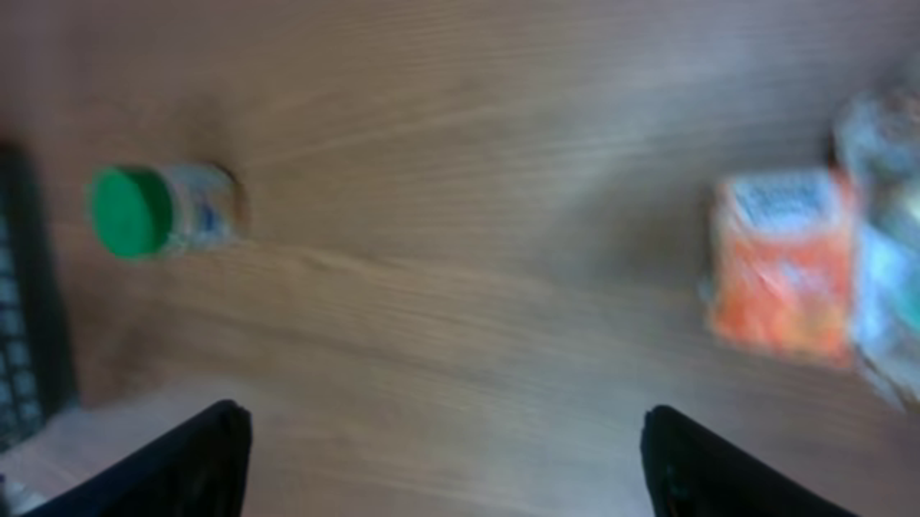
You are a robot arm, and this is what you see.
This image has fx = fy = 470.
How far should the fingers shift up or down, in the wrist frame, to be in line with the orange Kleenex pack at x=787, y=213? (in inches)
Answer: Up 0.3 inches
you're the gripper. is the jar at x=164, y=208 less than 7 inches from your fingertips?
a. No
b. Yes
Answer: a
What's the approach distance from the fingertips to the orange Kleenex pack?
a. 2.0 inches
b. 0.9 inches
c. 9.5 inches
d. 4.4 inches
Answer: d
